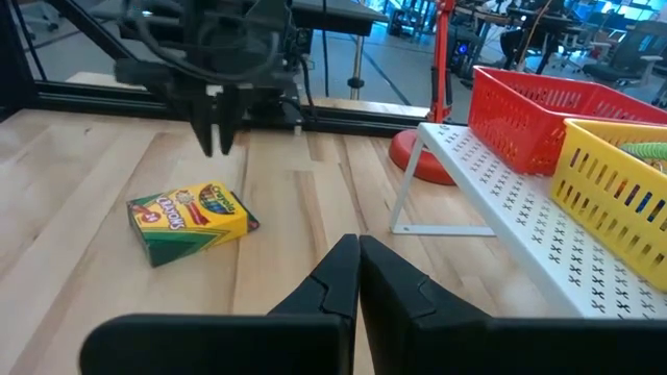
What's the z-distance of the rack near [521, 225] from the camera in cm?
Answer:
Its depth is about 21.5 cm.
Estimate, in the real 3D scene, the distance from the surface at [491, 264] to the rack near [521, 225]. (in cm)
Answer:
That's roughly 19.5 cm.
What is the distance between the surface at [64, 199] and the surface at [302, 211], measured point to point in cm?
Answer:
~26.0 cm
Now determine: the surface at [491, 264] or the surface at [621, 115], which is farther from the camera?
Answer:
The surface at [491, 264], by depth.
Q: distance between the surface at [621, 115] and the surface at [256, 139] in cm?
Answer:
That's roughly 45.6 cm.
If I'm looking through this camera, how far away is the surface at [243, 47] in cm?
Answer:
Its depth is about 30.9 cm.
